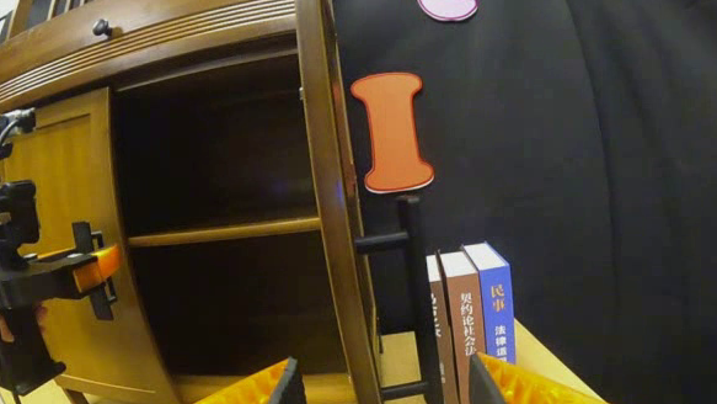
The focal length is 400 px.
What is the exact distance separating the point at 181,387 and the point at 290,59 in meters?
0.596

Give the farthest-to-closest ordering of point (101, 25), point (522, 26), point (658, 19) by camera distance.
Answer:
point (522, 26) > point (658, 19) > point (101, 25)

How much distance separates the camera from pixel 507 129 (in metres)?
0.928

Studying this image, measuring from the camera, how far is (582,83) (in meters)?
0.878

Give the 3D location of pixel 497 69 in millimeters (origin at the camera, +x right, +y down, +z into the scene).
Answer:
(360, -384, 919)

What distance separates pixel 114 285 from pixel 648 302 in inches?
43.95

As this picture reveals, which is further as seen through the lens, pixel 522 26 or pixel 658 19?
pixel 522 26

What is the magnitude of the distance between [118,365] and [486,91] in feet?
3.381

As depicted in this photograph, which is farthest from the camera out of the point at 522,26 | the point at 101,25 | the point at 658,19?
the point at 522,26

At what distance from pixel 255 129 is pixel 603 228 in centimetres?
91.1

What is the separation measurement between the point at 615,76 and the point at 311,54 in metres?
0.981

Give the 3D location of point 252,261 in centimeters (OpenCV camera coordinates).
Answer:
(-24.3, 15.8, 87.5)

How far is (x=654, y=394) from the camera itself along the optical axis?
693 mm

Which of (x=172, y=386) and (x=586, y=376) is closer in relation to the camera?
(x=172, y=386)

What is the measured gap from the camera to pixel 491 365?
131 mm

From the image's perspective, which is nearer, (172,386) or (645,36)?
(172,386)

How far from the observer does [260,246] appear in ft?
2.856

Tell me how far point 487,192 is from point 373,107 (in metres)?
0.377

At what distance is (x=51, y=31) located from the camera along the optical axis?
0.424 meters

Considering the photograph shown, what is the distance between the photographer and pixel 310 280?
2.857 feet

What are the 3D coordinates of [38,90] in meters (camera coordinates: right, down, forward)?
(-0.490, -0.179, 0.428)

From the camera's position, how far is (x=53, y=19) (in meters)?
0.425

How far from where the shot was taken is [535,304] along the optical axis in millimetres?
941
